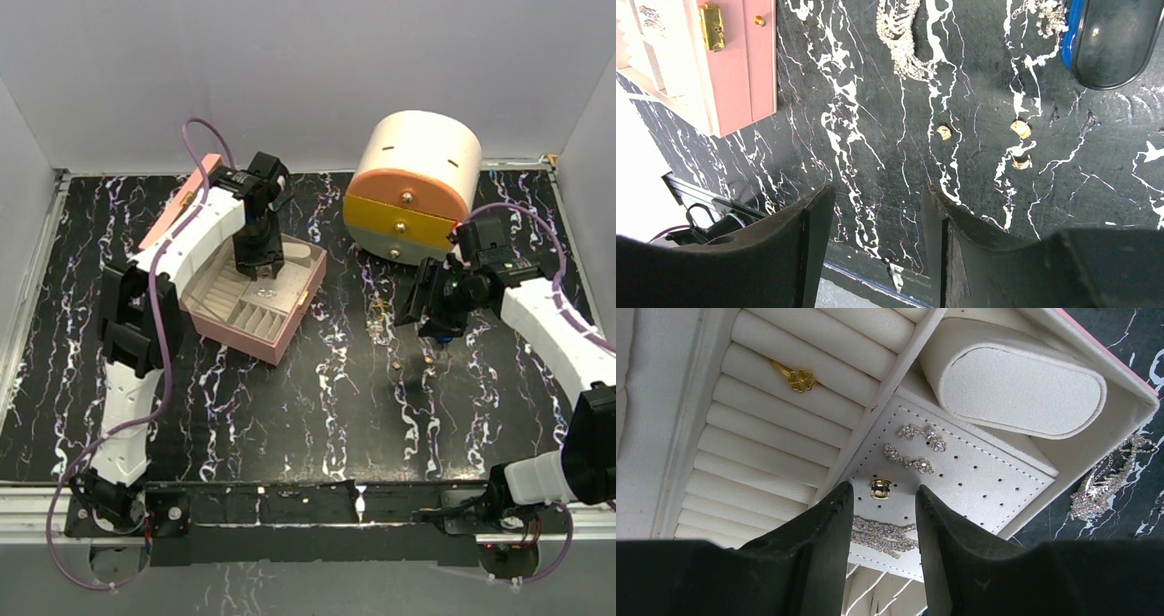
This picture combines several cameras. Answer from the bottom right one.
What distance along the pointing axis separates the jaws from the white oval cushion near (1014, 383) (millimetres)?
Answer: 10mm
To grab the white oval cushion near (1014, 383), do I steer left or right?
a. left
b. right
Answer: b. right
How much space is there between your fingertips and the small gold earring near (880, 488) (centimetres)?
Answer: 0.4cm
